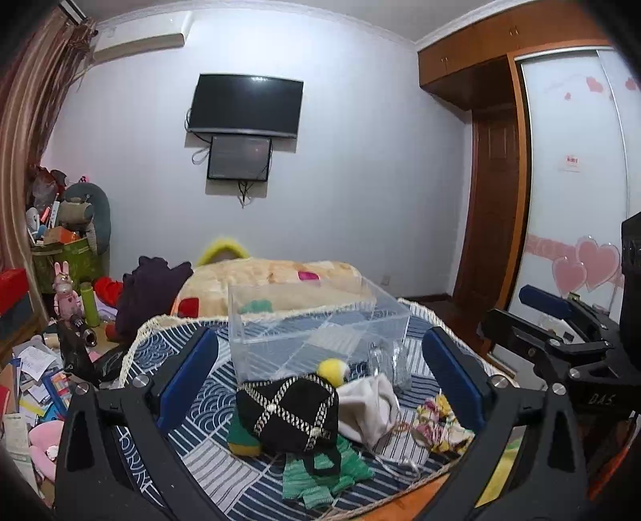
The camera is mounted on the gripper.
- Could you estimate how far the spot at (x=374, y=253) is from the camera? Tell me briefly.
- The depth is 1.95 metres.
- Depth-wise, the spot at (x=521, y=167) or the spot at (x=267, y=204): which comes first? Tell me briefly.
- Should be the spot at (x=521, y=167).
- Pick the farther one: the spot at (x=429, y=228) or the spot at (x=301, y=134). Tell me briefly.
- The more distant is the spot at (x=429, y=228).
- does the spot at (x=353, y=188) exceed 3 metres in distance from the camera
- No
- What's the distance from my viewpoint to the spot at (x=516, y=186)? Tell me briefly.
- 1.51 metres, roughly.
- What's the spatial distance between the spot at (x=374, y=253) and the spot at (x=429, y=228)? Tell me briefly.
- Around 0.61 metres, point to point.
